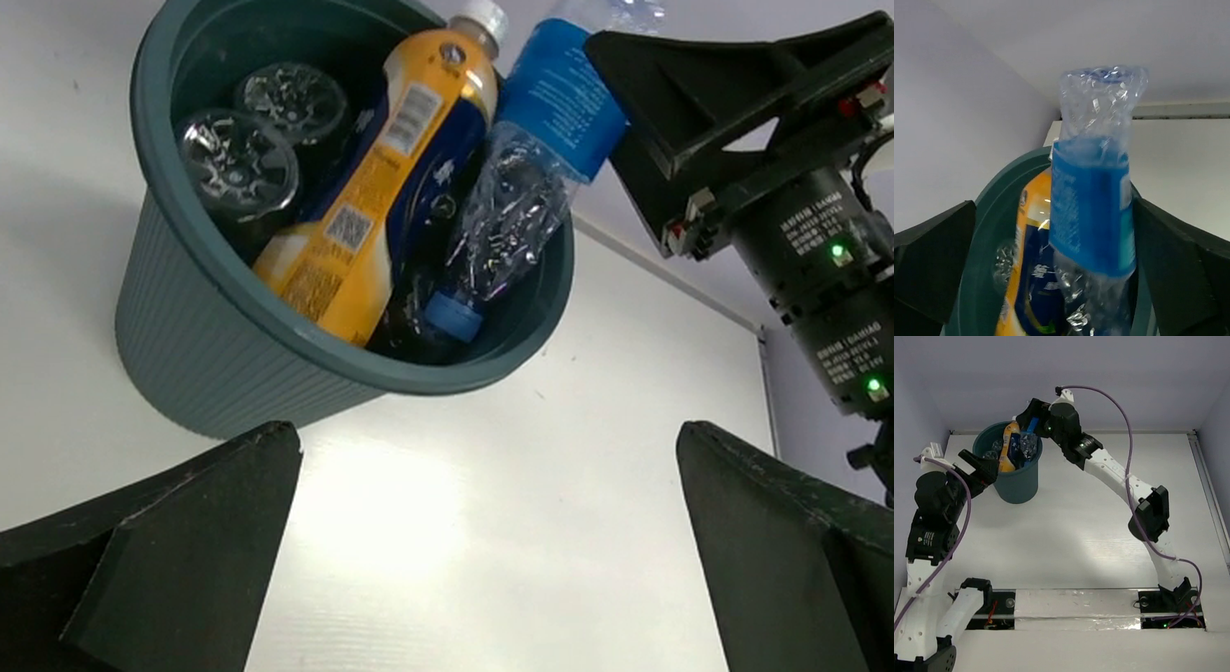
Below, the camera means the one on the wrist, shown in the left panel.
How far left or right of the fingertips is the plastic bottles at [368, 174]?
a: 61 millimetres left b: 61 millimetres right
a
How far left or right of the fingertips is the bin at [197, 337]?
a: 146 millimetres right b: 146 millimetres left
b
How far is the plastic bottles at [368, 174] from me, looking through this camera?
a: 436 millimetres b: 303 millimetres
b
